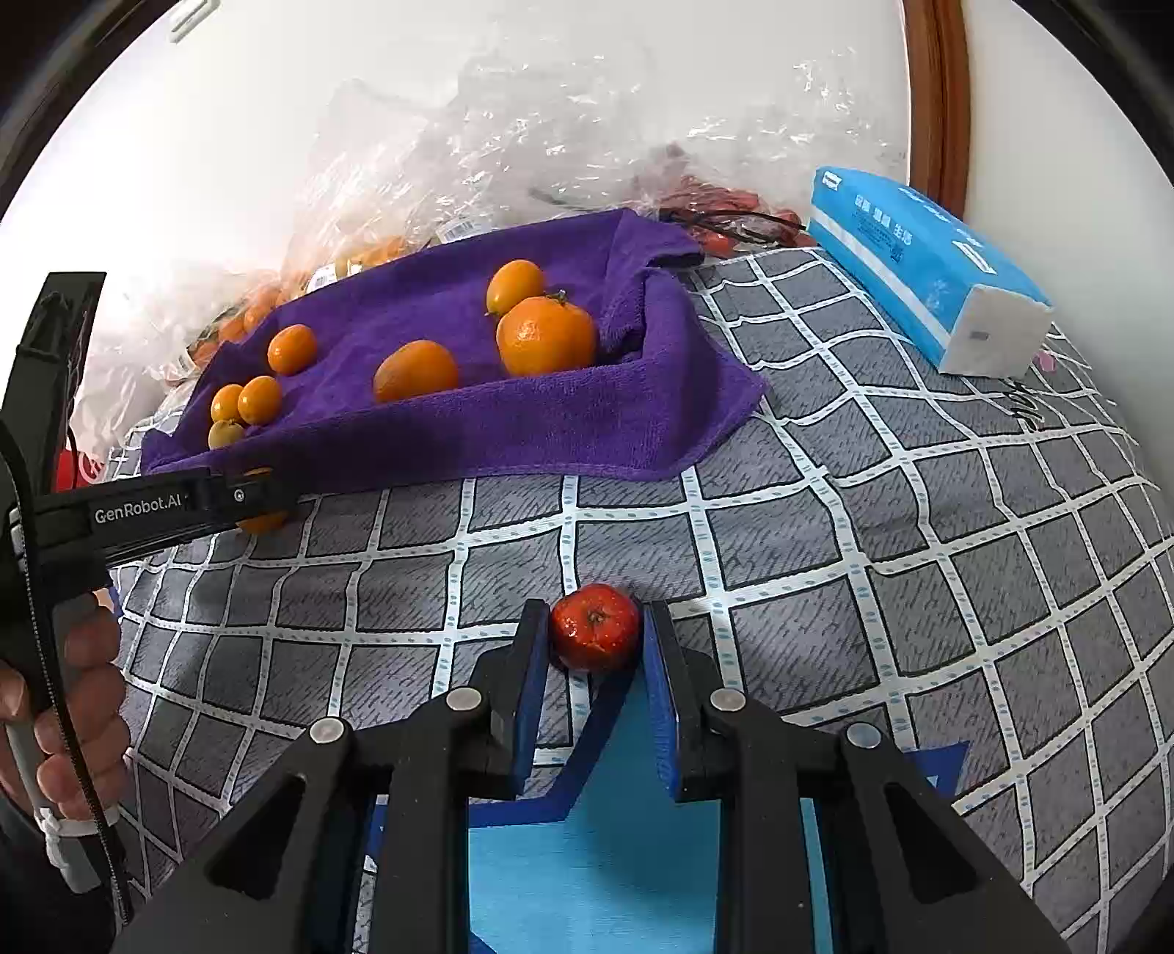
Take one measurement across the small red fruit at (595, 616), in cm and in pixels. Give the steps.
Real size: about 2.4 cm
Edges: (595, 583), (595, 674)
Size in pixels = 674 - 583 = 91 px
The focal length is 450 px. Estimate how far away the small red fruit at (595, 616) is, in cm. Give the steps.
Depth = focal length * real size / size in pixels = 450 * 2.4 / 91 = 11.9 cm
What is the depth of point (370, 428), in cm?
16.3
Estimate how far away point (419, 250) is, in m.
0.320
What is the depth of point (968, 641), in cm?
9.6
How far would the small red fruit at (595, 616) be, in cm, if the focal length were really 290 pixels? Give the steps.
Depth = focal length * real size / size in pixels = 290 * 2.4 / 91 = 7.6 cm
